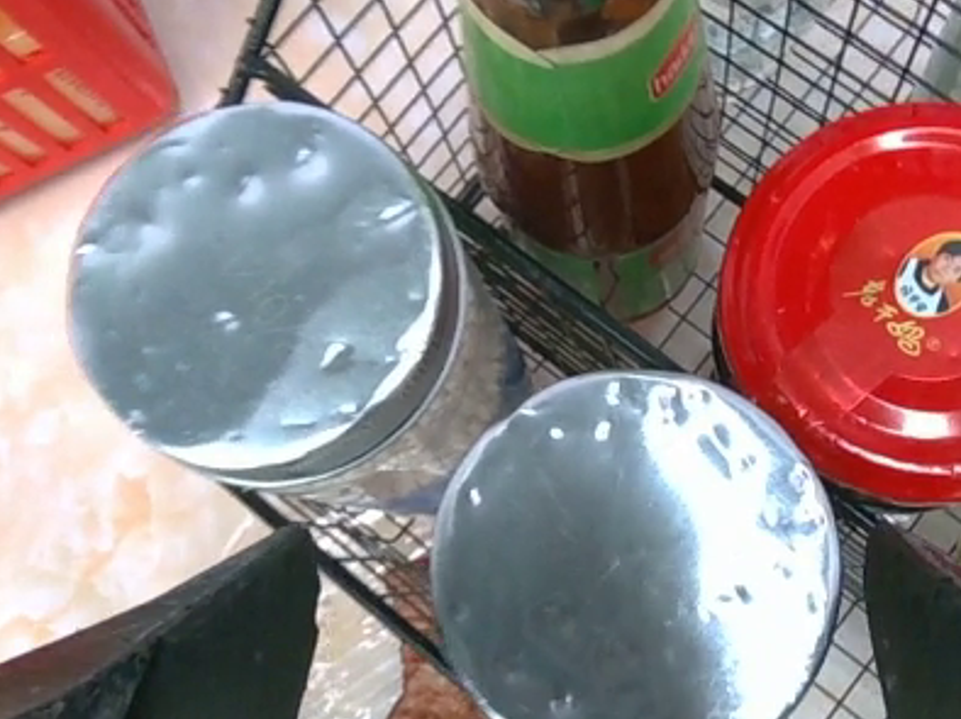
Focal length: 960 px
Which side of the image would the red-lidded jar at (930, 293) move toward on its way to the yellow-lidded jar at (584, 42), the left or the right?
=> Left
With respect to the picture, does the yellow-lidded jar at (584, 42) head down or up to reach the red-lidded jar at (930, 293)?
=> Down
